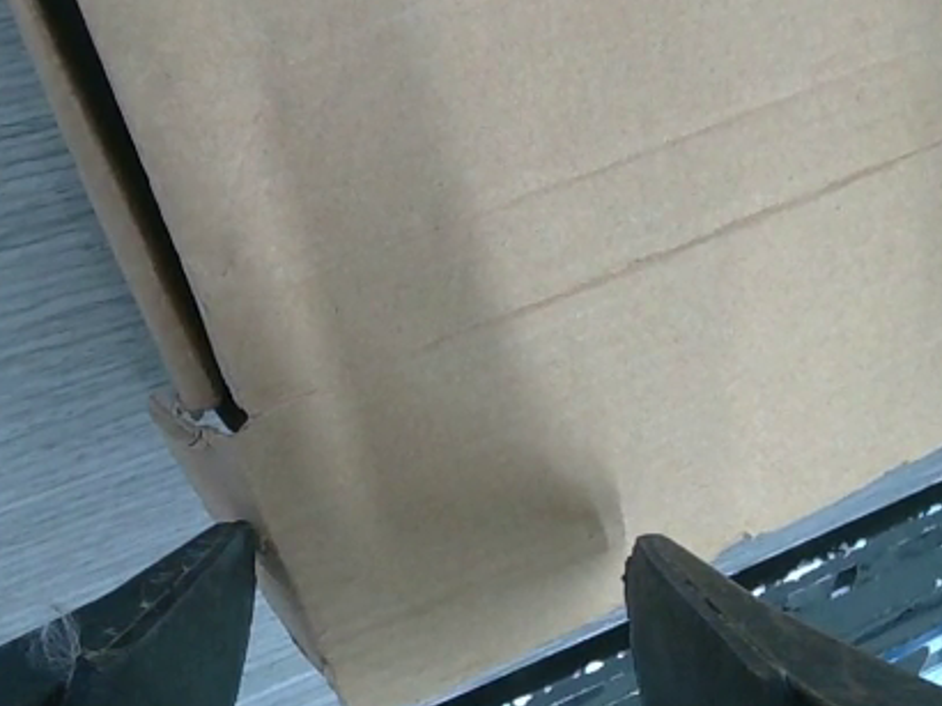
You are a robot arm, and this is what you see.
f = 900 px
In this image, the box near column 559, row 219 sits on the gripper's right.
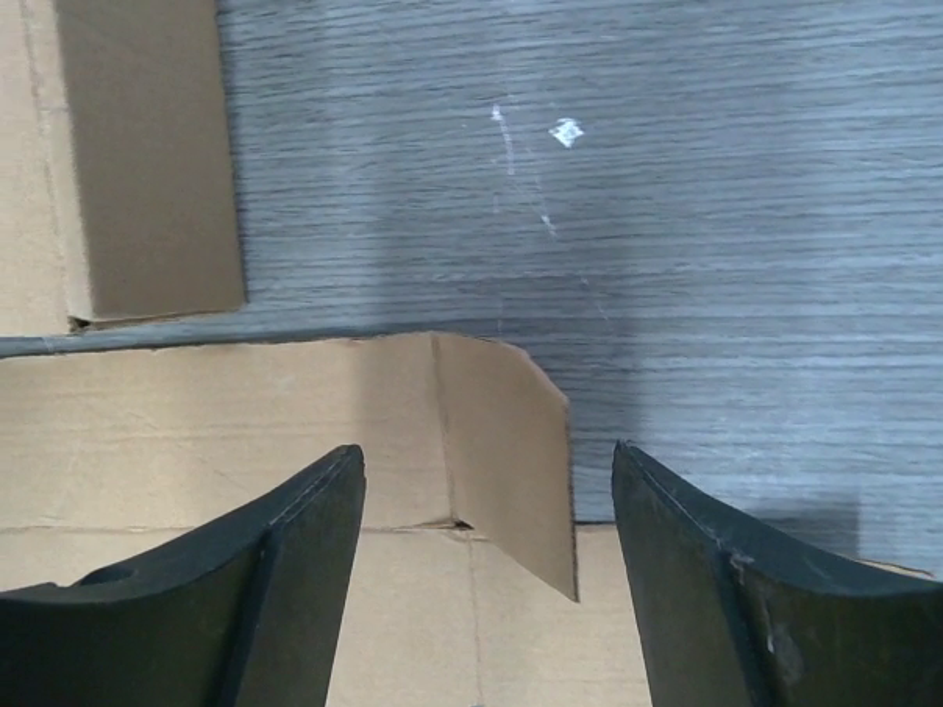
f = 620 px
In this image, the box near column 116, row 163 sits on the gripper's left.
